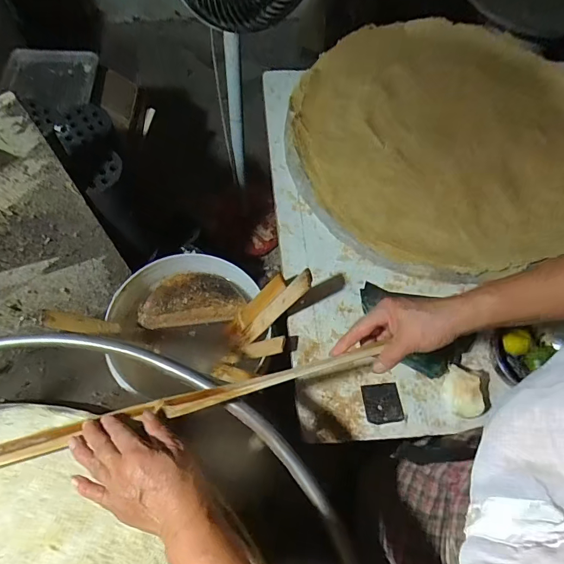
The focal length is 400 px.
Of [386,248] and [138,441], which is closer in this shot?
[138,441]

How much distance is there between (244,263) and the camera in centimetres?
147.6

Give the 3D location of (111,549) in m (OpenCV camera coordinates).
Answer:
(-0.174, 0.273, 0.381)

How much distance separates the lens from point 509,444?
0.882ft

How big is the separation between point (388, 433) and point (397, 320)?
26.9 centimetres

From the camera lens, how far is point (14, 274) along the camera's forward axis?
67.6cm

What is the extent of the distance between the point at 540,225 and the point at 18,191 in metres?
0.882

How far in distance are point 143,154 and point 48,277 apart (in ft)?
1.986

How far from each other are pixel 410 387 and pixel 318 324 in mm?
180

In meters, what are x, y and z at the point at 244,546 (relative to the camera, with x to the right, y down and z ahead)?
(-0.039, 0.273, 0.393)

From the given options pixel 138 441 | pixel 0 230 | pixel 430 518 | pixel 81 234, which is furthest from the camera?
pixel 81 234

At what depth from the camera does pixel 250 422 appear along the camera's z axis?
18.63 inches

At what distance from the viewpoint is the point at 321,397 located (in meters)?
0.642

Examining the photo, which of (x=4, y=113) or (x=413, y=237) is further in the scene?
(x=413, y=237)

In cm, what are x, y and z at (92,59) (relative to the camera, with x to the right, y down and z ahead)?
(-51.3, -59.2, 111.5)

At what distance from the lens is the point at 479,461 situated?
11.24 inches

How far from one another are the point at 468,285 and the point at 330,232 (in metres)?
0.261

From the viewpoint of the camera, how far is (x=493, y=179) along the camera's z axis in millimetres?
828

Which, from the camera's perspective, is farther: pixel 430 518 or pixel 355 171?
pixel 355 171

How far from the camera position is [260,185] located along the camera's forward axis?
1.611m

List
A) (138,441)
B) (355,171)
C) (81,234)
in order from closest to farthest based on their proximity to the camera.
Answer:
(138,441) < (81,234) < (355,171)

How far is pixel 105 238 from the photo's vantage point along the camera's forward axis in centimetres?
76.8

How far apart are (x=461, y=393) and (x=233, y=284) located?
0.433m
